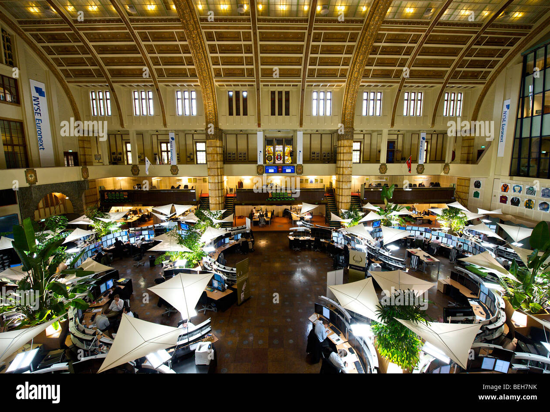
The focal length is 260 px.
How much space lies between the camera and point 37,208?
21.7 m

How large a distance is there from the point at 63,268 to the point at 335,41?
25122mm

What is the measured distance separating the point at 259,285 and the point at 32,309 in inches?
369

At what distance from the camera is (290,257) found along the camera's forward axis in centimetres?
1857

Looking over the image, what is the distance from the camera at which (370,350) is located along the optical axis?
325 inches

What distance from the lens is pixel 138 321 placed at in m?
7.80

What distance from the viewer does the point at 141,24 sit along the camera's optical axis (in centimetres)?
2051

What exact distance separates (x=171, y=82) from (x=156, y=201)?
41.5ft

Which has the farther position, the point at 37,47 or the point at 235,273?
the point at 37,47

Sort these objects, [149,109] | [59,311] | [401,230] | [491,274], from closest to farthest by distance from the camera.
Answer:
[59,311]
[491,274]
[401,230]
[149,109]

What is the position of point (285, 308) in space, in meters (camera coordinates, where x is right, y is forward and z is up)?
(0.53, 12.33, -4.87)

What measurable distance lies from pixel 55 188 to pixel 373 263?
26.0 meters

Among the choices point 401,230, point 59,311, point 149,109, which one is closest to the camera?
point 59,311

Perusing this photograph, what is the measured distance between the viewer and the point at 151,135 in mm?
30818

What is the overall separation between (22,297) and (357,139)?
31.4 m

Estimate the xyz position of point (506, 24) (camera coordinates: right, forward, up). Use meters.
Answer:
(18.90, 21.09, 14.79)

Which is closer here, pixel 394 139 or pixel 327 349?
pixel 327 349

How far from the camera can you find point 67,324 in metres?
9.98

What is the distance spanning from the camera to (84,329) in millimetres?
9625

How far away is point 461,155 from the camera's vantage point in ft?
97.5

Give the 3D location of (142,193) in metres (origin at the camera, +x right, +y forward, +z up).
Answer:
(-14.61, 28.76, 1.41)

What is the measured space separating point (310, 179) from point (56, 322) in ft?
86.3
